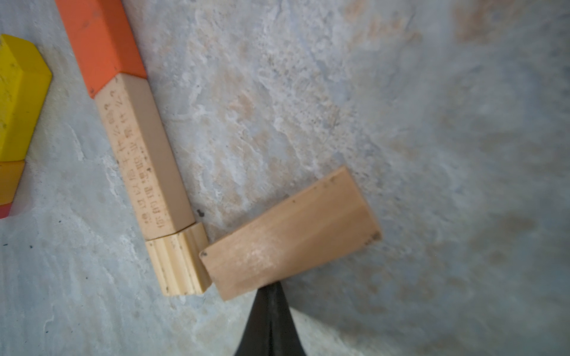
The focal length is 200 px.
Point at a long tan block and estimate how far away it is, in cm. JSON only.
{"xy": [125, 100], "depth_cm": 9.4}
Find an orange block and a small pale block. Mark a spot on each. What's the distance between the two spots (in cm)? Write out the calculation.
Orange block: at (96, 22), depth ≈ 9.3 cm
Small pale block: at (181, 272), depth ≈ 10.0 cm
Difference in the image plane ≈ 11.7 cm
Depth difference = 10.0 - 9.3 = 0.7 cm
Total distance = sqrt(difference in the image plane^2 + depth difference^2) = sqrt(11.7^2 + 0.7^2) = 11.7 cm
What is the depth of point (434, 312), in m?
0.073
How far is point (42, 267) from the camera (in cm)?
19.6
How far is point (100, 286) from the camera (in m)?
0.160
